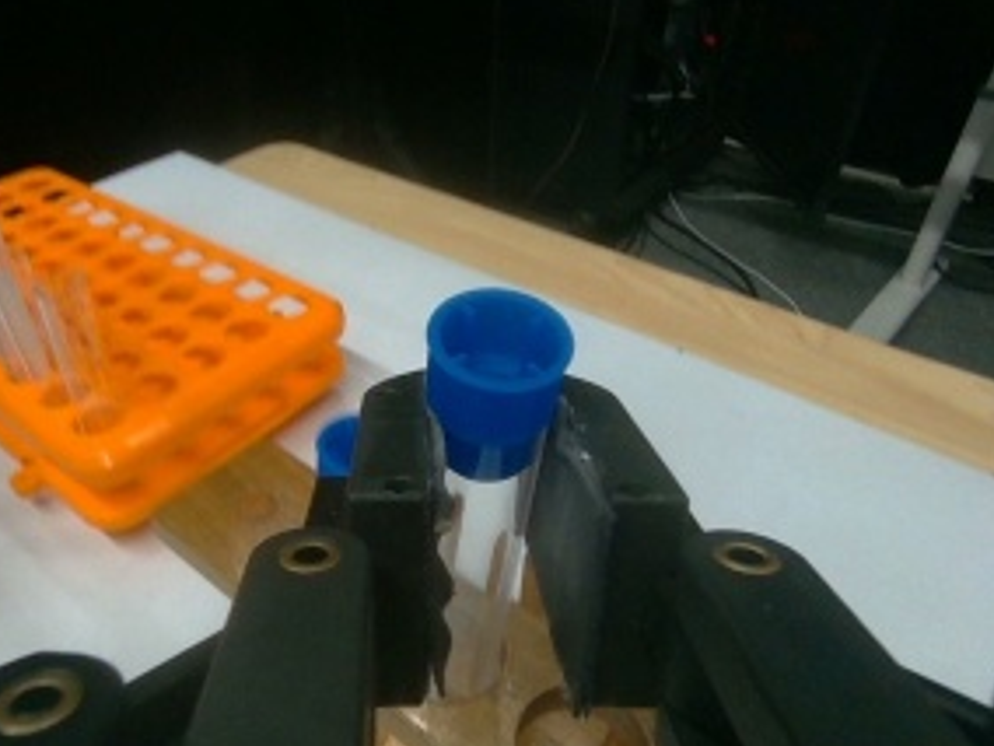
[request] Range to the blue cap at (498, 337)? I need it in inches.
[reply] 3.4 in
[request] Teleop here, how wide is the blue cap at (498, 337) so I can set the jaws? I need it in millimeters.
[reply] 14 mm
